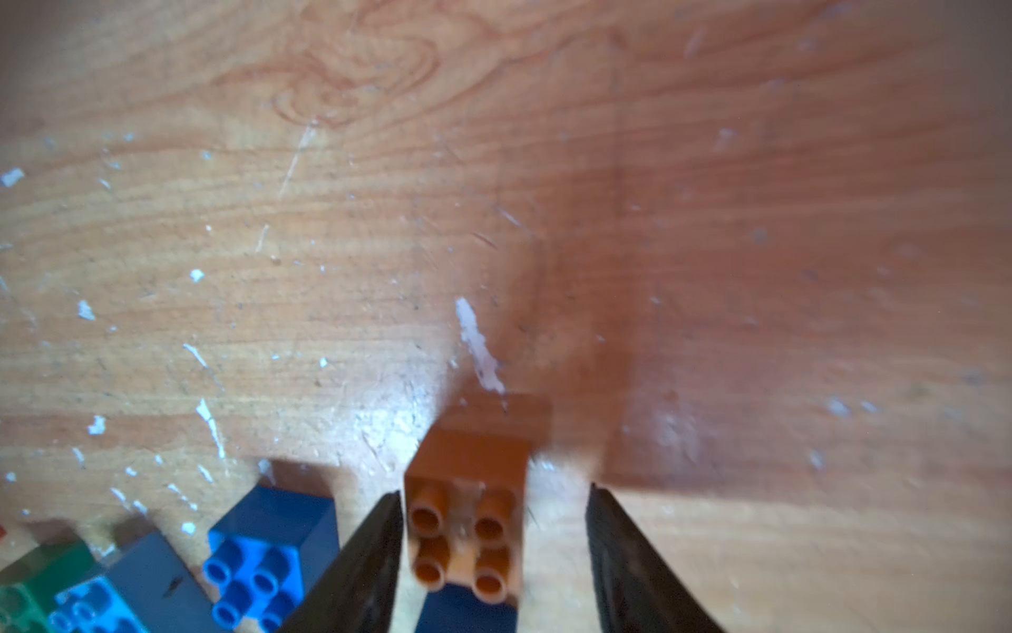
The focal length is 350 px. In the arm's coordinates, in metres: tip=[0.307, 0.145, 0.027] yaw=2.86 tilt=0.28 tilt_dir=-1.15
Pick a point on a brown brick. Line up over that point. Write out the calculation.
Brown brick: at (465, 526)
Spot straight below the gripper: (497, 510)
Error right in the image ≈ -0.007 m
Error up in the image ≈ 0.000 m
Image right, in the arm's axes = (cos(yaw), sin(yaw)) = (cos(2.86), sin(2.86)) = (-0.961, 0.278)
Image up, in the arm's axes = (-sin(yaw), cos(yaw)) = (-0.278, -0.961)
Move = error right · image right + error up · image up = -0.007 · (-0.961, 0.278) + 0.000 · (-0.278, -0.961) = (0.007, -0.002) m
Goal = tip + move = (0.307, 0.145) + (0.007, -0.002) = (0.314, 0.143) m
Length of the move = √(0.007² + (-0.002)²) = 0.007 m
Lined up already (within 0.02 m)? 0.007 < 0.02, so yes
